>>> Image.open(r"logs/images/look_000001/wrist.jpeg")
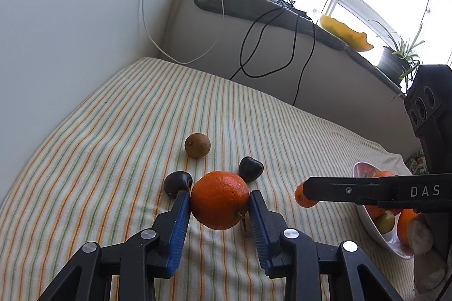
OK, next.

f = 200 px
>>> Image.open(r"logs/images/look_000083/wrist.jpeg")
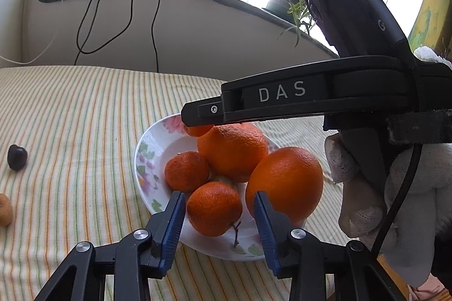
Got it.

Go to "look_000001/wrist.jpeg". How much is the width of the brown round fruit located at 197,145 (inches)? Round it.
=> Around 1 in, I'd say.
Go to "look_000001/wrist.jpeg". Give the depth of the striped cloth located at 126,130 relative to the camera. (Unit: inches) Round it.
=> Maybe 8 in.
